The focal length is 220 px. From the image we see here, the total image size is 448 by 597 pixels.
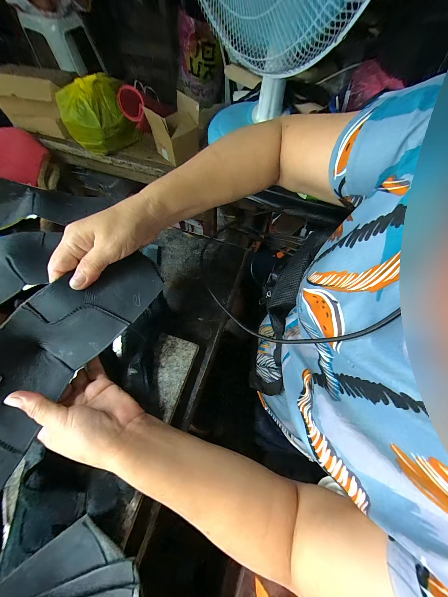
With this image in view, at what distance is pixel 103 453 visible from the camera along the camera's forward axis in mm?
196

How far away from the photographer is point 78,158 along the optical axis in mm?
1015

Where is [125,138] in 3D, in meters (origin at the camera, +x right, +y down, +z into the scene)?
(-0.404, -0.657, 0.885)

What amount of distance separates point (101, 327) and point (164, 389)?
0.12 m

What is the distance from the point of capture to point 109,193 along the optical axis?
1148 mm

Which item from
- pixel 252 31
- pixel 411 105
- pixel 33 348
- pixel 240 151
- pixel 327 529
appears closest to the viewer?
pixel 411 105

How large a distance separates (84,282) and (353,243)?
27.2 cm

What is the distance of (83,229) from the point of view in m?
0.21

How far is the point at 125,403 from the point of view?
0.23 meters

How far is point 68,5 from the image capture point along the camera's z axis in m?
1.27

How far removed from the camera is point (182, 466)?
0.22m

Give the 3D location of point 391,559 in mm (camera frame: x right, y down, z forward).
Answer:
(111, 172, 142)

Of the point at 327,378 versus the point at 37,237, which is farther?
the point at 37,237

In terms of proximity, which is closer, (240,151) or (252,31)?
(240,151)

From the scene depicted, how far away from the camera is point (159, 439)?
0.734 ft

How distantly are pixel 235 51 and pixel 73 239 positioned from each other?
600 mm

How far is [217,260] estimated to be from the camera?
39.6 cm

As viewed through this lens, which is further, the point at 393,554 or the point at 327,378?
the point at 327,378

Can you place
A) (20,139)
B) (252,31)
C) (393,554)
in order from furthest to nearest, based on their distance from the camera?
(20,139)
(252,31)
(393,554)

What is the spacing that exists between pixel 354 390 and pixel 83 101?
111.5 centimetres

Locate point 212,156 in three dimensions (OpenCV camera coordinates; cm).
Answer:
(-1.3, -17.2, 26.1)

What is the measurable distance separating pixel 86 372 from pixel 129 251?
16.0 cm

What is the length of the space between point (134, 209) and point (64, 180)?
1280 millimetres
